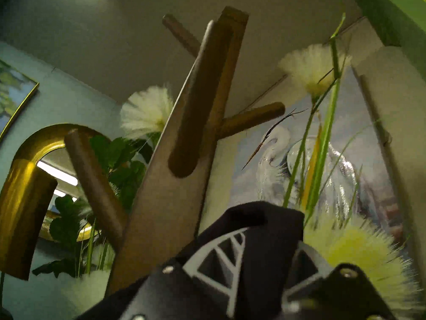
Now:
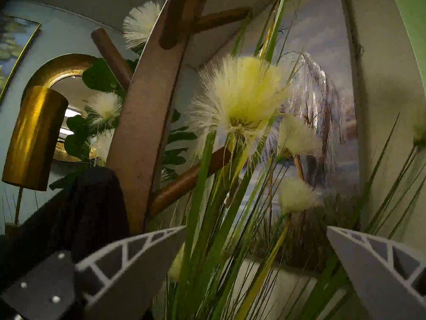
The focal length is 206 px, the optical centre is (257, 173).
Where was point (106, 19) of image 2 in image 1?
[108, 90]
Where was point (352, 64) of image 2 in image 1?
[384, 155]
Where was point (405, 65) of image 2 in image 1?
out of view
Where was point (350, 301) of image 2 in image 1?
out of view
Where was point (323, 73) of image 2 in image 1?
[349, 164]
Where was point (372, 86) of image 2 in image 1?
[410, 180]
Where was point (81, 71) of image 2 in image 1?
hidden
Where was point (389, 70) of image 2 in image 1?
out of view
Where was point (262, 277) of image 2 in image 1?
out of view
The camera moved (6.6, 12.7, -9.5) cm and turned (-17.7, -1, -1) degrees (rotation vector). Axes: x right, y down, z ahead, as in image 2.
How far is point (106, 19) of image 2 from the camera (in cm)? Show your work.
In image 1: (108, 90)
Lens distortion: too large to triangulate
Estimated depth ≈ 124.4 cm
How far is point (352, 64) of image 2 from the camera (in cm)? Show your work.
In image 1: (384, 155)
Lens distortion: too large to triangulate
Estimated depth ≈ 57.2 cm
